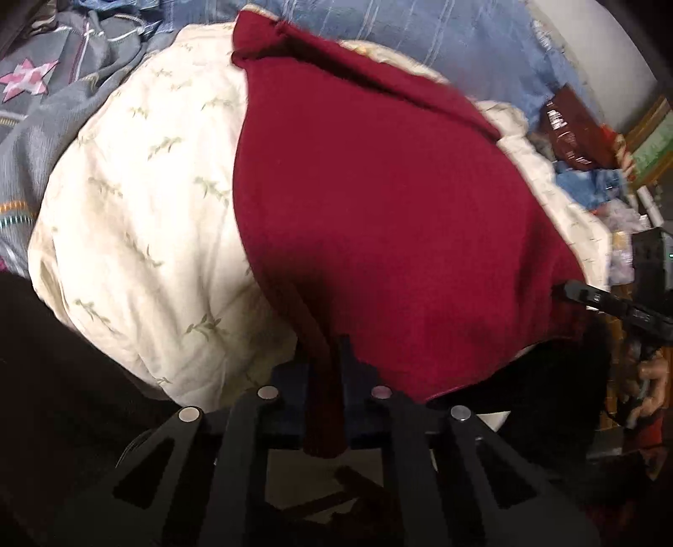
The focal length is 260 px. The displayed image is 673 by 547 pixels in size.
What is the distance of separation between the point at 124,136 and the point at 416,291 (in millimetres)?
217

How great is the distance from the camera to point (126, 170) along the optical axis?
114mm

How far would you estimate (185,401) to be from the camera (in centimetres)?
12.4

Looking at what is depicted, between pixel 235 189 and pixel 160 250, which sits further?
pixel 235 189

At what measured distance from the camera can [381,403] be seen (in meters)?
0.071

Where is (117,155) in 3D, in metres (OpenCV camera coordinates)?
(-0.131, -0.078, 0.113)

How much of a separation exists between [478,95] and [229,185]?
63.3 cm

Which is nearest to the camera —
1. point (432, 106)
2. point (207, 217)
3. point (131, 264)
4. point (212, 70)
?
point (131, 264)

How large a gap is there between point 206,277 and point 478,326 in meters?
0.167

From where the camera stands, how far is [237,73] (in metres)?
0.171

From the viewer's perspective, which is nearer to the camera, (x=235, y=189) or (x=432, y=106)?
(x=235, y=189)

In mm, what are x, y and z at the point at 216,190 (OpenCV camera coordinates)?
(-59, -49, 132)

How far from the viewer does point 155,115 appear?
132mm

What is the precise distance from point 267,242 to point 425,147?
15.0 centimetres

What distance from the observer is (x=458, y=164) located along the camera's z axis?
0.184 metres

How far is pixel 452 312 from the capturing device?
0.476ft

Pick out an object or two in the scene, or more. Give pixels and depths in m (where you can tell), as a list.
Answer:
- cream leaf-print quilt [139,219]: 0.112 m
- dark red garment [379,202]: 0.160 m
- pink star [30,80]
- dark red packet [568,135]

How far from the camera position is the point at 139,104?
13.1 centimetres
